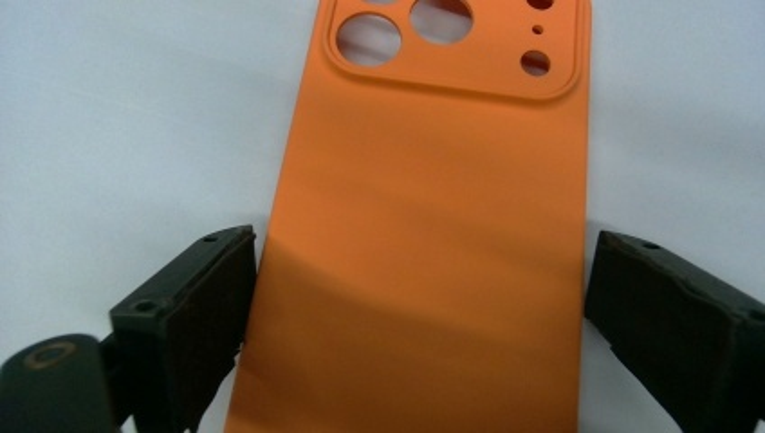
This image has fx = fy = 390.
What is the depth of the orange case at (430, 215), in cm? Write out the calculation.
Physical size ≈ 6.6 cm
Edge pixels: (272, 212), (583, 219)
Size in the image = sqrt((583 - 272)^2 + (219 - 212)^2) = 311 px
Distance = focal length * physical size / size in the image = 390 * 6.6 / 311 = 8.3 cm
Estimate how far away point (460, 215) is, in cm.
8.2
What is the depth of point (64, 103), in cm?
11.6
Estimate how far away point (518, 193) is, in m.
0.083
